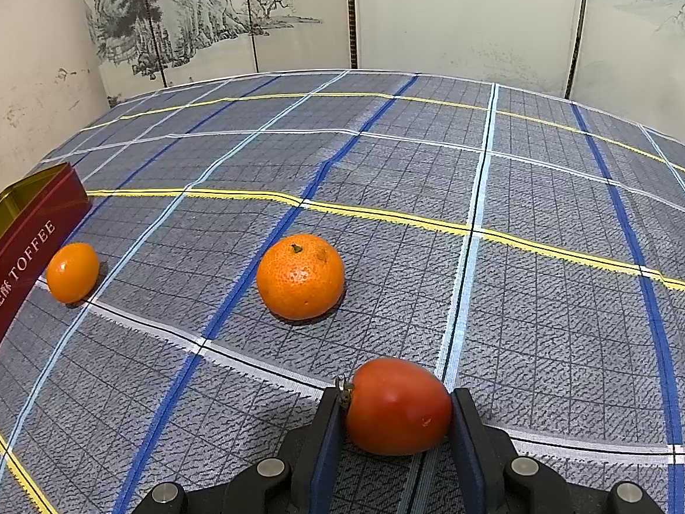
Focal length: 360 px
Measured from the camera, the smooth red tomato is 100 mm away.
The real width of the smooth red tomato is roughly 31 mm.
